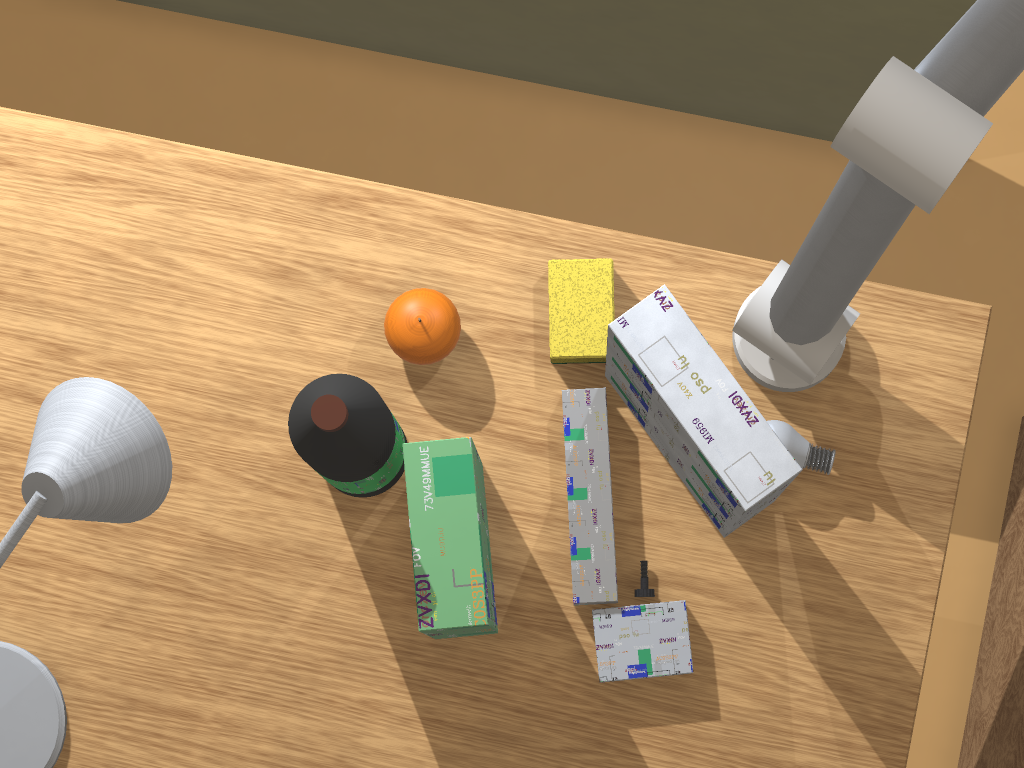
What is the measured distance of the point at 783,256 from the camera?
9.893ft

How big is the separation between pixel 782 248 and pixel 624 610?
905mm

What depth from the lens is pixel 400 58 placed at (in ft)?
10.061

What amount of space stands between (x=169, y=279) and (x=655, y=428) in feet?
1.668

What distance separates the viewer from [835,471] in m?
2.275

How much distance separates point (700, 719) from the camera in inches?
88.44

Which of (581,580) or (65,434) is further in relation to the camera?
(581,580)

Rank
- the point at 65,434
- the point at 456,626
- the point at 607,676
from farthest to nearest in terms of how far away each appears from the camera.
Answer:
the point at 607,676, the point at 456,626, the point at 65,434

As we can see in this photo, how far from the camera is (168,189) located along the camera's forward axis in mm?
2333

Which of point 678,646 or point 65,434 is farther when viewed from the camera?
point 678,646

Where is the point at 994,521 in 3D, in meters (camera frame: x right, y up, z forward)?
(0.604, -0.172, 2.961)

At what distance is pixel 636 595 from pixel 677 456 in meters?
0.160

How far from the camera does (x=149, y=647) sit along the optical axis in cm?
227.2

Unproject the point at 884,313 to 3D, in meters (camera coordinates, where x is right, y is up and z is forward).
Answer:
(0.361, 0.068, 2.294)

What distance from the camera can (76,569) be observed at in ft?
7.495

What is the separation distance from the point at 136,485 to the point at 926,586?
78.3cm

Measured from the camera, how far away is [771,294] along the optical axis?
7.097 feet
